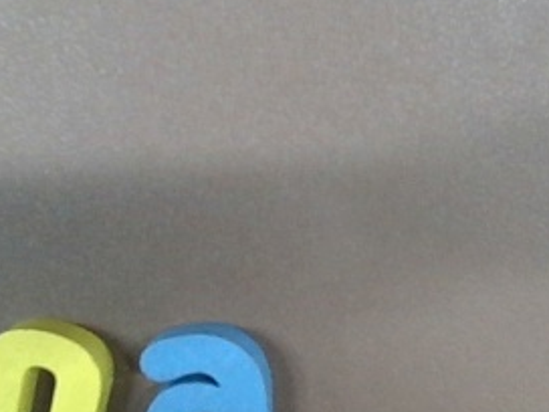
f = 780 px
Where along the depth axis is the yellow letter at x=5, y=376, counting from the camera, in metres? Leave out the unit.
0.148
Where along the depth axis is the point at x=392, y=297, counting from the camera, in metres? Leave out the unit.
0.147
Where along the depth axis is the point at x=340, y=136, counting from the camera, in metres? Leave out the unit.
0.145
Where along the depth axis is the point at x=23, y=134, counting from the camera, in metres? Leave out the unit.
0.152
